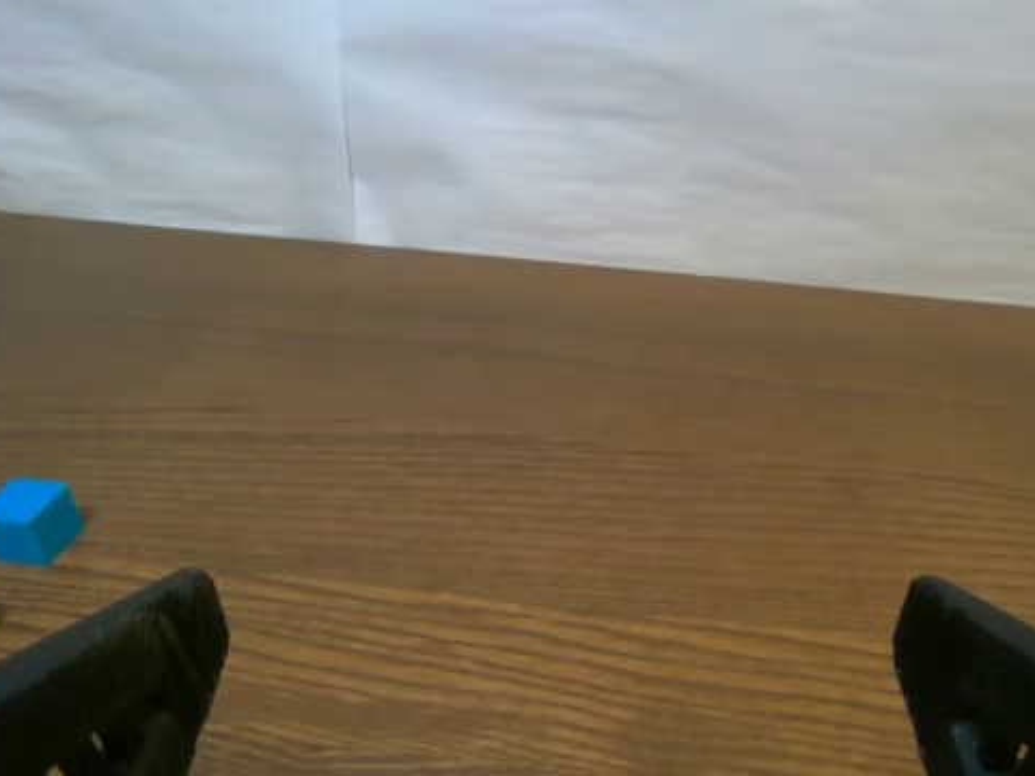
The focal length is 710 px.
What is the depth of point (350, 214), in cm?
62.9
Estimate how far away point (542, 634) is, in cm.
29.9
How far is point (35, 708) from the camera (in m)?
0.067
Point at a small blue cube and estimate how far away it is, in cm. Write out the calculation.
Location: (29, 520)
Edges: (2, 489), (58, 552)
Size in pixels = sqrt((58 - 2)^2 + (552 - 489)^2) = 84 px
Physical size: about 3.7 cm
Distance from the camera = focal length * physical size / size in pixels = 710 * 3.7 / 84 = 31.3 cm
